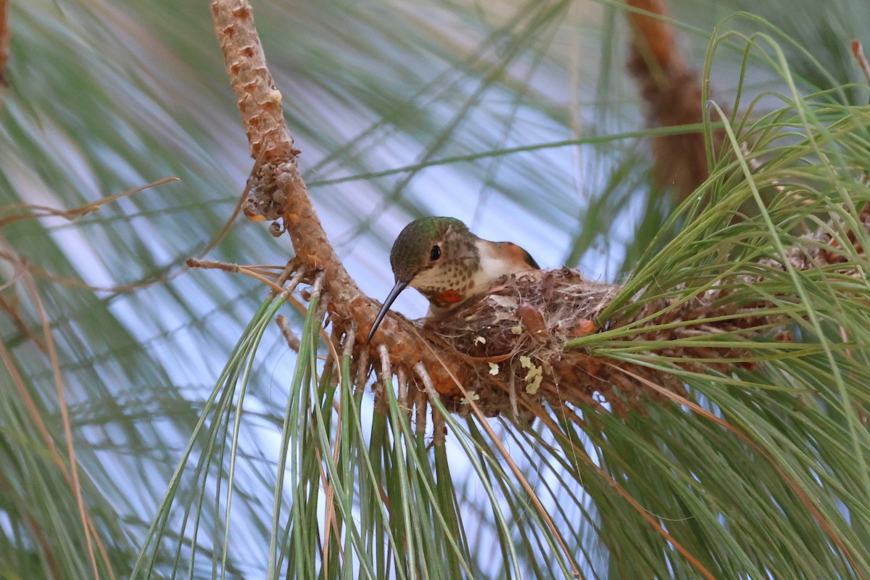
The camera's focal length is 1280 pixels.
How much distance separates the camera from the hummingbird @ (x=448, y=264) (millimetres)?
Somewhere near 294 millimetres.
